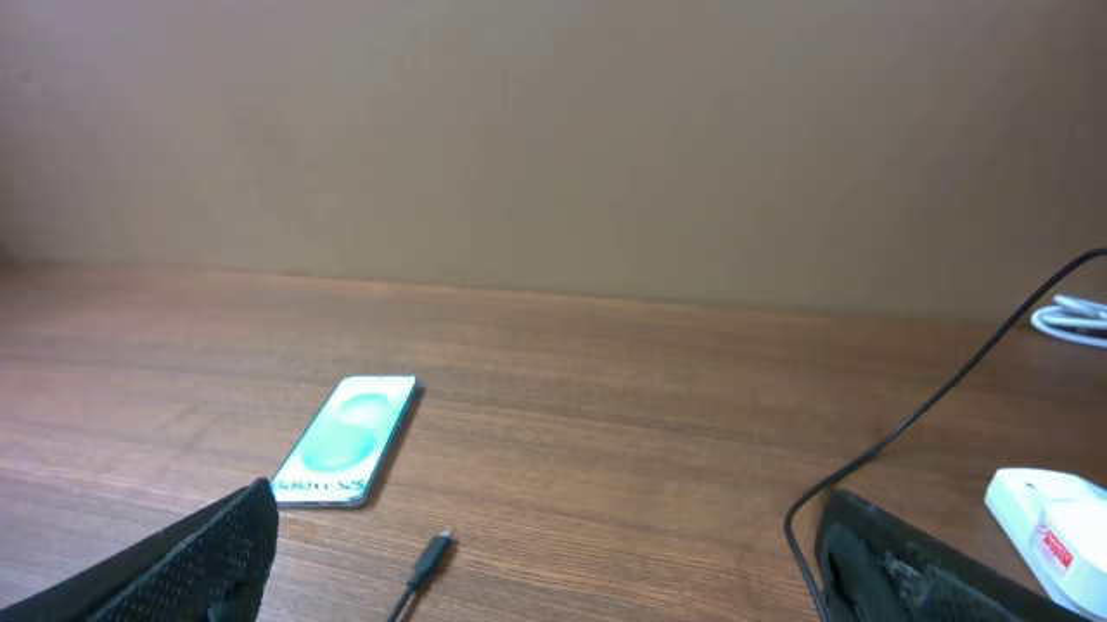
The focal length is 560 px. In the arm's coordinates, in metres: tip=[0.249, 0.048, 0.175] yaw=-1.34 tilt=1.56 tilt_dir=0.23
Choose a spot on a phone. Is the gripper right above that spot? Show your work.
Phone: at (324, 476)
Going straight down, the gripper lands: below the image
Error right in the image ≈ -0.152 m
Error up in the image ≈ 0.217 m
Image right, in the arm's axes = (cos(yaw), sin(yaw)) = (cos(-1.34), sin(-1.34)) = (0.229, -0.973)
Image up, in the arm's axes = (-sin(yaw), cos(yaw)) = (0.973, 0.229)
Move = error right × image right + error up × image up = -0.152 × (0.229, -0.973) + 0.217 × (0.973, 0.229) = (0.176, 0.198) m
New position = tip + move = (0.249, 0.048) + (0.176, 0.198) = (0.425, 0.246) m
Length of the move = √(0.176² + 0.198²) = 0.265 m
Lined up (within 0.02 m)? 0.265 ≥ 0.02, so no
